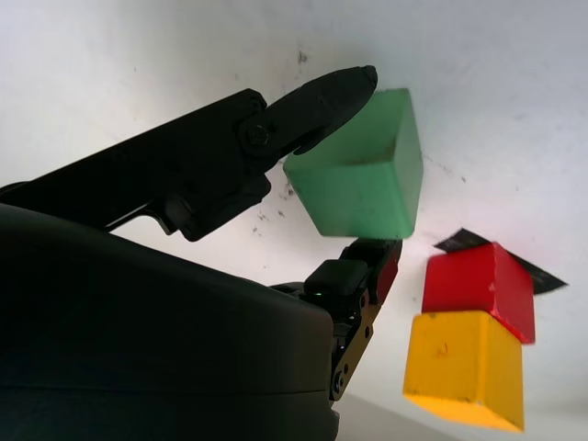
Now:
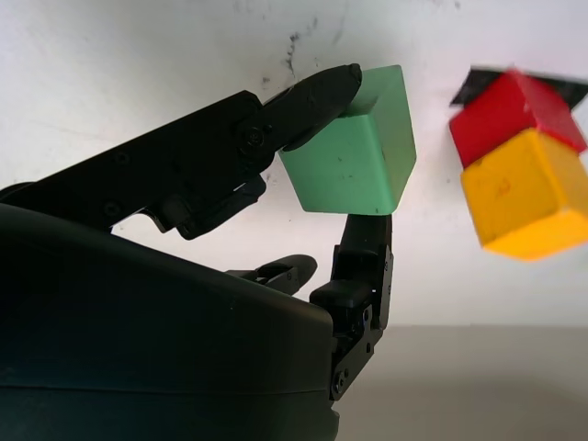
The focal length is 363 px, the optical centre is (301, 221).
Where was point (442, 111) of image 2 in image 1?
[426, 248]
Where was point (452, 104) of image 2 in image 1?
[436, 246]
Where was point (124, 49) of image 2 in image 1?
[165, 89]
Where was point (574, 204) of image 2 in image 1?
[490, 401]
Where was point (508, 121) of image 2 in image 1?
[473, 291]
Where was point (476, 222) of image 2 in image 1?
[408, 369]
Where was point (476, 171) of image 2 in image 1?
[428, 321]
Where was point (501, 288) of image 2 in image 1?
hidden
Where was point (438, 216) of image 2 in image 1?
[397, 321]
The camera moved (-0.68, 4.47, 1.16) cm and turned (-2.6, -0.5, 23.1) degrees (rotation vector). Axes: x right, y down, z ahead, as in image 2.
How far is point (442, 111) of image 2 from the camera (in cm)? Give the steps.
Same point in image 1: (426, 248)
Lens distortion: small
Corrected for the turn = (426, 248) rotated by (2.6, 0.5, -23.1) degrees = (427, 180)
Disparity in y = 180 - 111 = 69 px
Pixels from centre = 180 - 221 = -41 px
Depth = (focal length × move down - pixels from centre × move ahead) / disparity = (363 × 4.47 - (-41) × 1.16) / 69 = (1622.61 - (-47.56)) / 69 = 1670.17 / 69 = 24.2 cm
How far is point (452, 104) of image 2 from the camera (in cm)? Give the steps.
Same point in image 1: (436, 246)
Lens distortion: small
Corrected for the turn = (436, 246) rotated by (2.6, 0.5, -23.1) degrees = (435, 174)
Disparity in y = 174 - 104 = 70 px
Pixels from centre = 174 - 221 = -47 px
Depth = (focal length × move down - pixels from centre × move ahead) / disparity = (363 × 4.47 - (-47) × 1.16) / 70 = (1622.61 - (-54.52)) / 70 = 1677.13 / 70 = 24.0 cm
